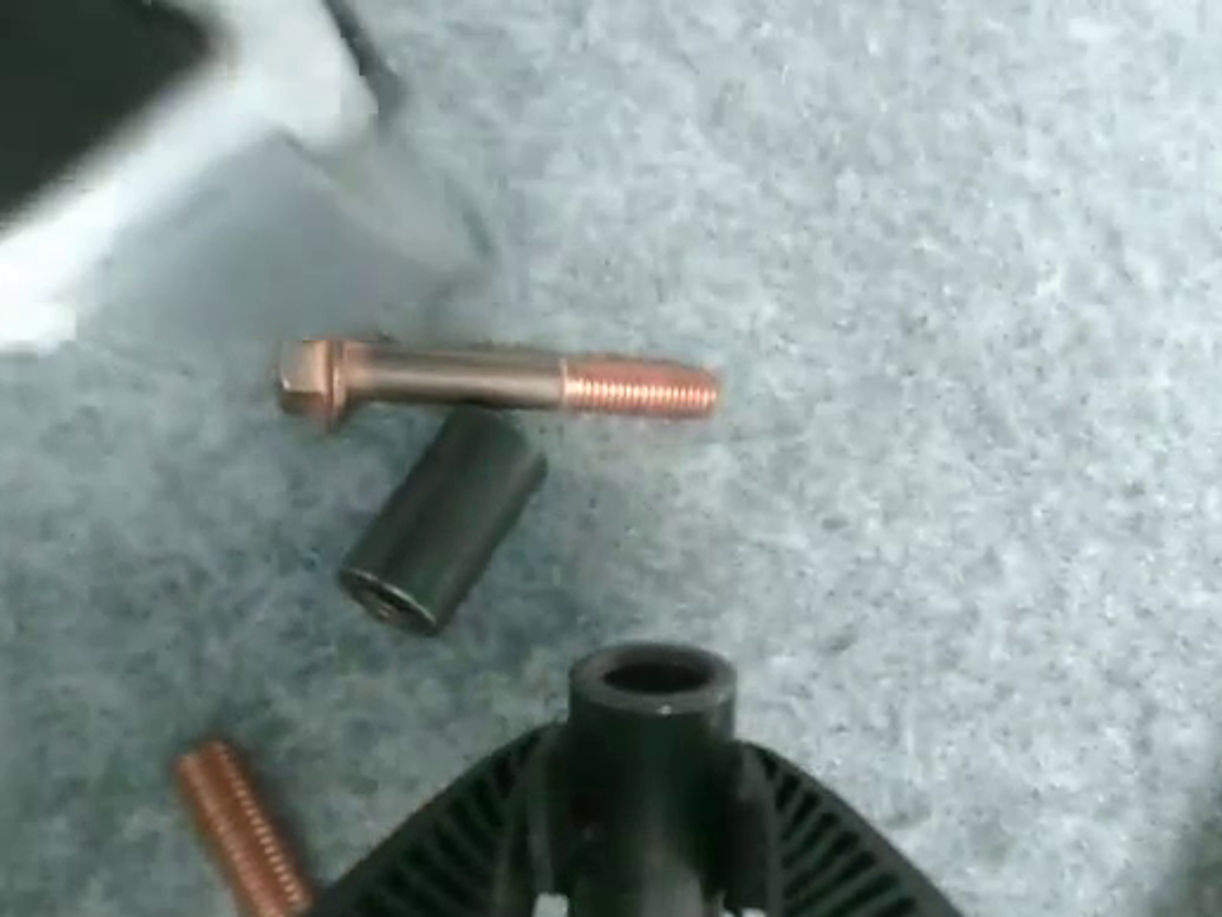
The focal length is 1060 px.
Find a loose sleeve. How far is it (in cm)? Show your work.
Pixel: (447, 528)
Edge pixels: (376, 618), (517, 423)
Span in the image = sqrt((517 - 376)^2 + (618 - 423)^2) = 241 px
Actual span: about 3.8 cm
Distance = focal length * actual span / span in the image = 1060 * 3.8 / 241 = 16.7 cm
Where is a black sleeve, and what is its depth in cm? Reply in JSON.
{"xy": [646, 887], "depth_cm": 11.8}
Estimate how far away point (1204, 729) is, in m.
0.216
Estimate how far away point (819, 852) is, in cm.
10.6
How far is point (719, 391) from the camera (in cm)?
20.1
